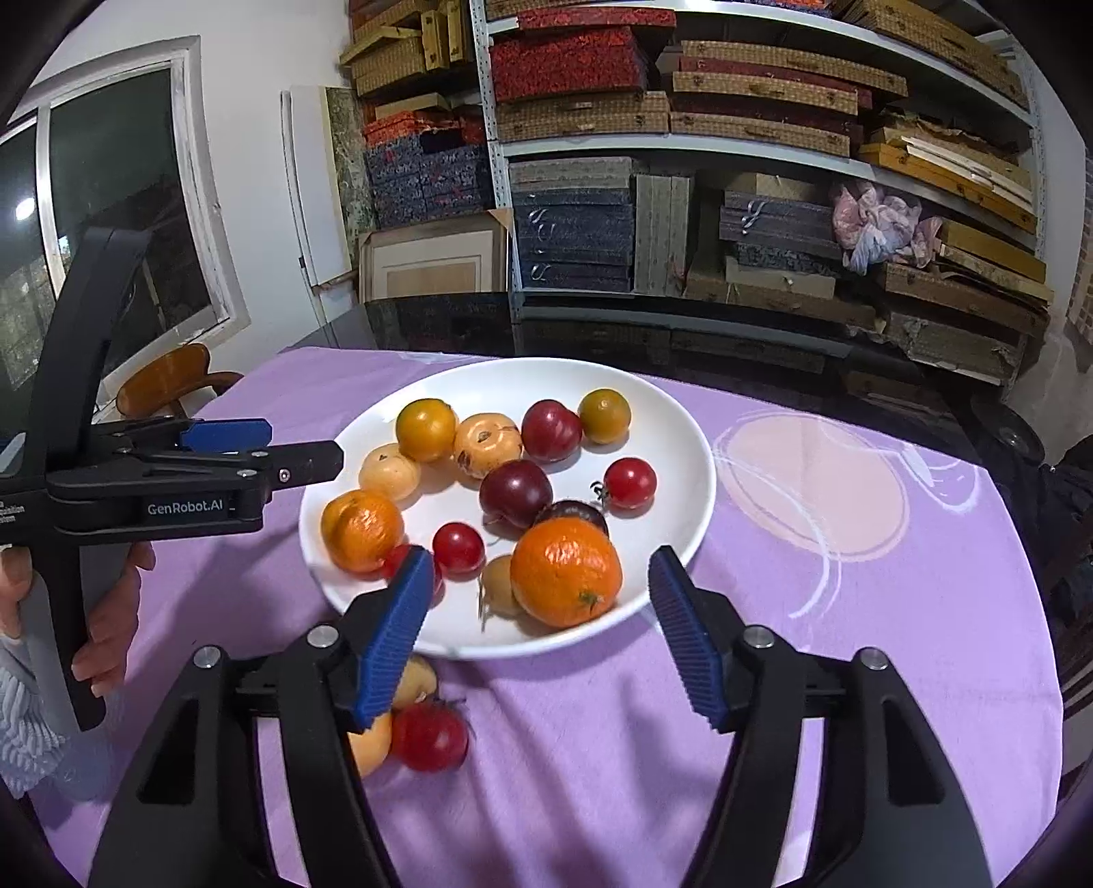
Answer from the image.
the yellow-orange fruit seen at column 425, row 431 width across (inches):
1.6
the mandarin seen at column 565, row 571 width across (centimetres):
4.7
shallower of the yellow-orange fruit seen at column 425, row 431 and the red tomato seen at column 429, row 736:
red tomato
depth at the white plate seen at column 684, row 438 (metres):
0.256
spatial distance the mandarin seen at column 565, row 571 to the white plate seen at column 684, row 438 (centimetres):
13.5
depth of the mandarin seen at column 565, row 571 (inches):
6.4
